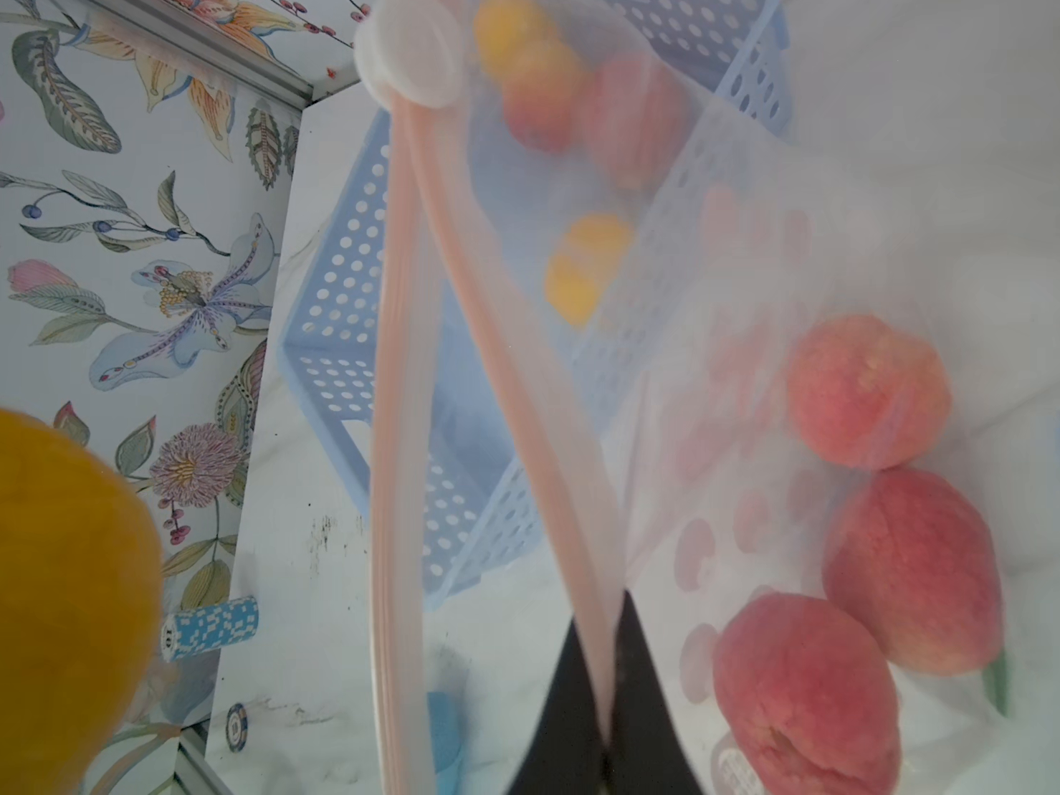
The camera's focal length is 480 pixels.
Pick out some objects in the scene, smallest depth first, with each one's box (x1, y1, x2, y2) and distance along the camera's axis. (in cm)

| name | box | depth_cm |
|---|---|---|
| red peach | [713, 593, 901, 795] | 15.4 |
| red peach | [822, 467, 1003, 675] | 17.4 |
| red peach | [787, 315, 952, 470] | 20.0 |

